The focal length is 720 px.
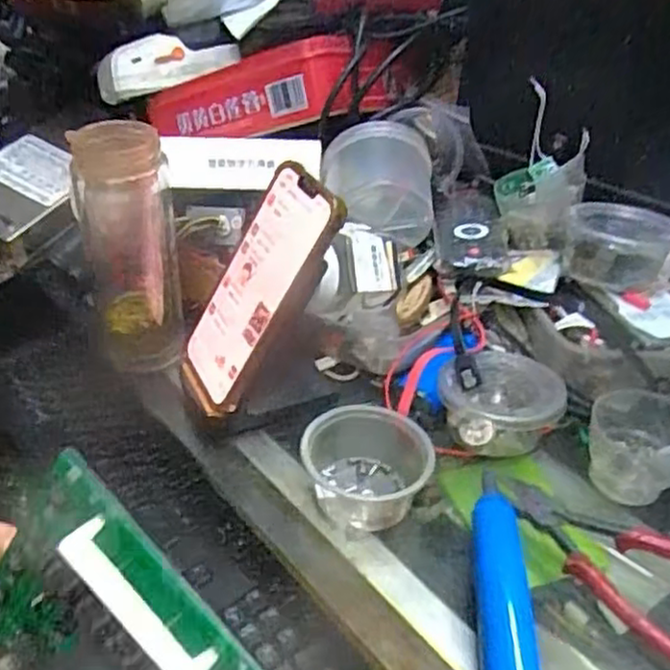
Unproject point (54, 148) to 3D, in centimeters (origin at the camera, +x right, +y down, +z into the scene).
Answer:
(-26.3, -17.4, 65.5)

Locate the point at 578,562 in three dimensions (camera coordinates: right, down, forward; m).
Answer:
(0.131, 0.125, 0.403)

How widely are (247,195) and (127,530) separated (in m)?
0.418

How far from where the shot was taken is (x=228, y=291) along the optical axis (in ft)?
1.603

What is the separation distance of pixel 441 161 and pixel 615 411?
0.823ft

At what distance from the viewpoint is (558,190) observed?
0.554 meters

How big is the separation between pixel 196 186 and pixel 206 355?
15.1 cm

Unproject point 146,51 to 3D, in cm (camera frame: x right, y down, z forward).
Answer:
(-16.5, -24.5, 62.0)

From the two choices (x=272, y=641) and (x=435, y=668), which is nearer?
(x=435, y=668)

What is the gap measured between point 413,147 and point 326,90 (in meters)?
0.097

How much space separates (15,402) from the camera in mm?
665

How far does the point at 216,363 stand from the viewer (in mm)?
488

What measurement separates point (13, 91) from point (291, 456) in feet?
1.833

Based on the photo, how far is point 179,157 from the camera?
55.7 centimetres

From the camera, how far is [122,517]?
0.619ft

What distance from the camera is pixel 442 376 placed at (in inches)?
19.36

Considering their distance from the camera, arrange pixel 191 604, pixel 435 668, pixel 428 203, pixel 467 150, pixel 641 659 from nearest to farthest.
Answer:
1. pixel 191 604
2. pixel 435 668
3. pixel 641 659
4. pixel 428 203
5. pixel 467 150

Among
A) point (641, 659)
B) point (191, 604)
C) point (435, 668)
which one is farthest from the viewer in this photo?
point (641, 659)

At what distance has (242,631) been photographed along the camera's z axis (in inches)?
19.15

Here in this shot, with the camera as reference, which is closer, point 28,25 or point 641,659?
point 641,659

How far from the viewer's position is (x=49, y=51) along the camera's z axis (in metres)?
0.693

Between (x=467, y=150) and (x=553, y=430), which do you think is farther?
(x=467, y=150)

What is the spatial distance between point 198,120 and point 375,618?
1.441 ft
